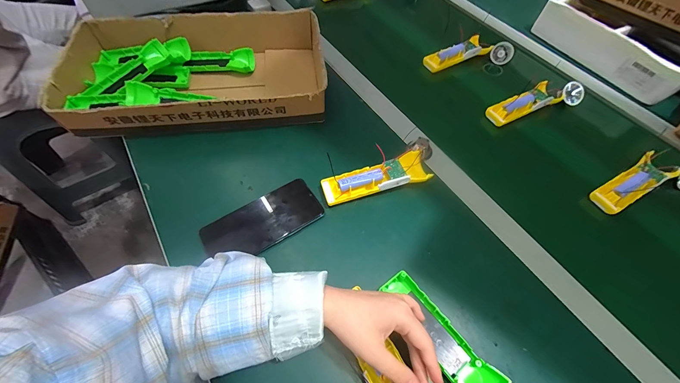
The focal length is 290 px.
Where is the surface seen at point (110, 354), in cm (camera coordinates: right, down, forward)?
(-17.1, 12.2, 21.4)

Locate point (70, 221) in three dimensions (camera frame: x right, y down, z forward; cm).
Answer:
(-106.1, 11.8, 112.8)

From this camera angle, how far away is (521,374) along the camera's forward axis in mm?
318

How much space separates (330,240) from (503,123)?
39.5 cm

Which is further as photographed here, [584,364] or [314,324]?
[584,364]

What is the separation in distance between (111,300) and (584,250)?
2.094ft

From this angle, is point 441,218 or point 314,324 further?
point 441,218

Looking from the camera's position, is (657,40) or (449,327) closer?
(449,327)

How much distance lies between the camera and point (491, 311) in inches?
13.87

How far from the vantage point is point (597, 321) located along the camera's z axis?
0.343m

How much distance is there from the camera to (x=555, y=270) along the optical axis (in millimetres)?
371

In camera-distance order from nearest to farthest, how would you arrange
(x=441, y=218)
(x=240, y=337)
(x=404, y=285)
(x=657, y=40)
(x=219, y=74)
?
(x=240, y=337), (x=404, y=285), (x=441, y=218), (x=219, y=74), (x=657, y=40)

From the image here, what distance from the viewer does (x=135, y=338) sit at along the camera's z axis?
240 millimetres

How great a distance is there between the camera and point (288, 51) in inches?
23.47

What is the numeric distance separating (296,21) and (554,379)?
672 millimetres

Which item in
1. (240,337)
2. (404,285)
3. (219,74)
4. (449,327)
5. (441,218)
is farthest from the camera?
(219,74)

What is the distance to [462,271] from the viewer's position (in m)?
0.380

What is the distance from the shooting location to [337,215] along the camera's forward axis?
413 mm

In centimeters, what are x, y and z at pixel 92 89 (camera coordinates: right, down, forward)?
(-41.9, -17.2, 48.6)

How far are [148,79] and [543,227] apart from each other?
74.9 cm

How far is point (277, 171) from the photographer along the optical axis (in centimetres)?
44.7

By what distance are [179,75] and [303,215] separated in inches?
15.45

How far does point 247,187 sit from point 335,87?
9.19 inches
